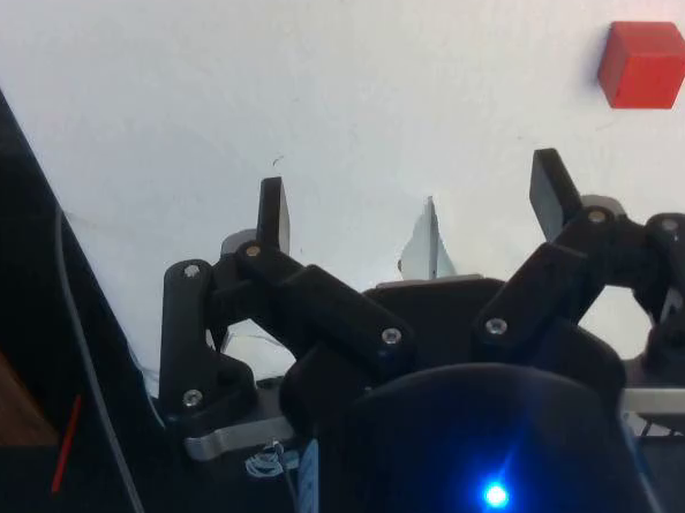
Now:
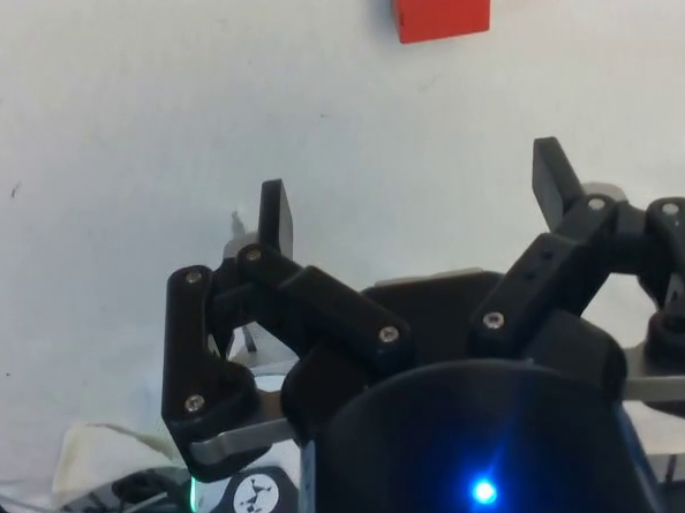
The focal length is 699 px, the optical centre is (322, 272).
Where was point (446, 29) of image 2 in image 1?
[645, 103]
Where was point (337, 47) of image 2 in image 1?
[548, 94]
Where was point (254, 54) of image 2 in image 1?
[489, 91]
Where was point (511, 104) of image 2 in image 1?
[655, 147]
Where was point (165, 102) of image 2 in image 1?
[412, 114]
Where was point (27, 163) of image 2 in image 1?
[295, 142]
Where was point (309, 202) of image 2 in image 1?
[486, 195]
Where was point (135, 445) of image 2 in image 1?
[281, 356]
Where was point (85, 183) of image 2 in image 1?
[330, 161]
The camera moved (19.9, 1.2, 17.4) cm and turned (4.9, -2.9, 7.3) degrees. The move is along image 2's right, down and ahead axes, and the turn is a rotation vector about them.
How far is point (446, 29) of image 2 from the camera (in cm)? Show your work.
Same point in image 1: (645, 103)
Lens distortion: small
Without the rotation = (645, 103) rotated by (-4.9, 2.9, -7.3) degrees = (661, 120)
Shift in x = 661 - 446 = 215 px
Pixels from centre = 661 - 322 = 339 px
Depth = (focal length * move right - pixels from centre * move ahead) / shift = (699 * 19.9 - 339 * 17.4) / 215 = (13910.1 - 5898.6) / 215 = 8011.5 / 215 = 37.3 cm
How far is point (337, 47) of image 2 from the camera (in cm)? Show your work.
Same point in image 1: (548, 94)
Lens distortion: small
Without the rotation = (548, 94) rotated by (-4.9, 2.9, -7.3) degrees = (562, 125)
Shift in x = 562 - 337 = 225 px
Pixels from centre = 562 - 322 = 240 px
Depth = (focal length * move right - pixels from centre * move ahead) / shift = (699 * 19.9 - 240 * 17.4) / 225 = (13910.1 - 4176) / 225 = 9734.1 / 225 = 43.3 cm
